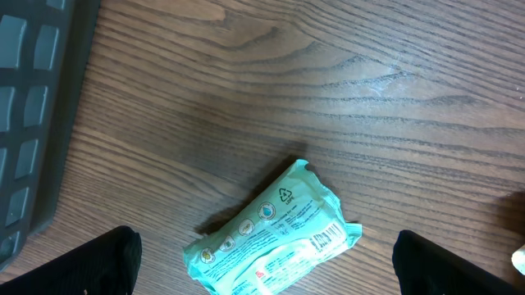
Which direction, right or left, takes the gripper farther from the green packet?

left

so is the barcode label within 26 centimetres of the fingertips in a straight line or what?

Yes.

